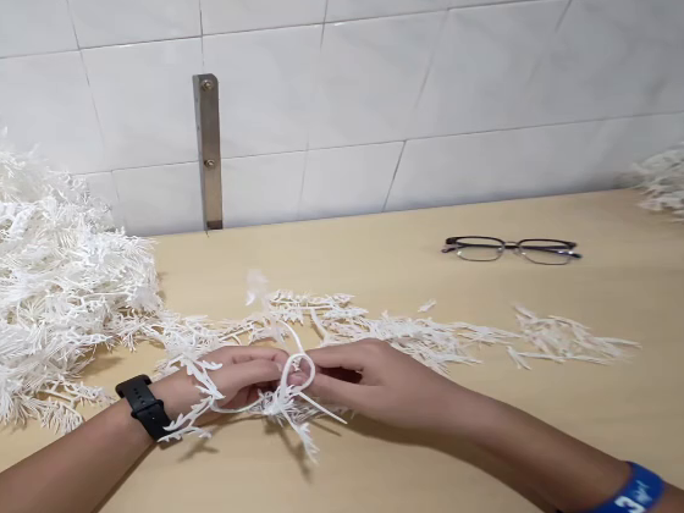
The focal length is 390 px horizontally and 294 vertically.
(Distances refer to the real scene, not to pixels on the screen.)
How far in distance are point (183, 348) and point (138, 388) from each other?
0.291ft

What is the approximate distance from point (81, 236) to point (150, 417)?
0.23 m

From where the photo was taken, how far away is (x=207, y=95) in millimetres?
499

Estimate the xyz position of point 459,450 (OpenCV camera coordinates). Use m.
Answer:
(0.073, 0.179, 0.324)

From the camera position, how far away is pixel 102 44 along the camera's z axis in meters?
0.40

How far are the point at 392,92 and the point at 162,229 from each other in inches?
16.55

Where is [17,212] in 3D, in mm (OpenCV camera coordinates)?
(-272, -54, 266)

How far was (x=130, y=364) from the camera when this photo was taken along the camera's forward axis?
1.160ft

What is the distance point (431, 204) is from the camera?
82.1cm

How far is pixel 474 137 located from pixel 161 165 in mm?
495

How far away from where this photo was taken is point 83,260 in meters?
0.32

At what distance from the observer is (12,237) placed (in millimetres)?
253

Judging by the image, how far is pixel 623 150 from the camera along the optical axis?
2.977 ft

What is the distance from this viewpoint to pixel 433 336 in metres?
0.48

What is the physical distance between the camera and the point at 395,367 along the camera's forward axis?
31.9cm

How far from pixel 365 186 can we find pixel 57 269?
548 mm

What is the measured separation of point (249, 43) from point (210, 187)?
0.813 ft

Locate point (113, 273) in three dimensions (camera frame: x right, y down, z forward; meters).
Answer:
(-0.208, 0.022, 0.326)
